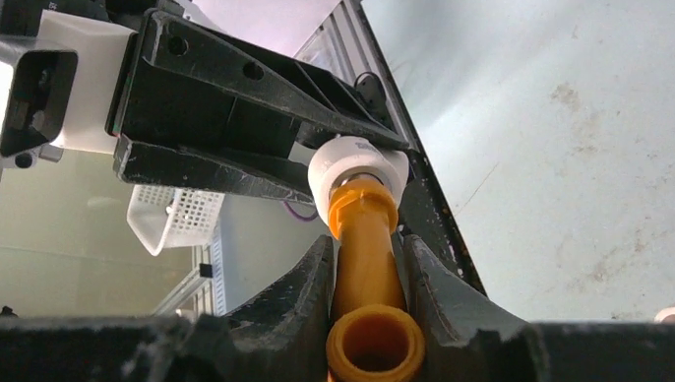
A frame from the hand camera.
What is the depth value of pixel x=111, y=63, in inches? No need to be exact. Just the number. 8
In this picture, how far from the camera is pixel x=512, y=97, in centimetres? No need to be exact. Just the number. 45
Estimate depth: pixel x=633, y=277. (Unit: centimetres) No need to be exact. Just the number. 32
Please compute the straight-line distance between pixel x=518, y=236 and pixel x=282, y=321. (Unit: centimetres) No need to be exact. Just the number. 37
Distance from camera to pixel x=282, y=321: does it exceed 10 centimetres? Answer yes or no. no
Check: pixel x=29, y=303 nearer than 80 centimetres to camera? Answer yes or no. no
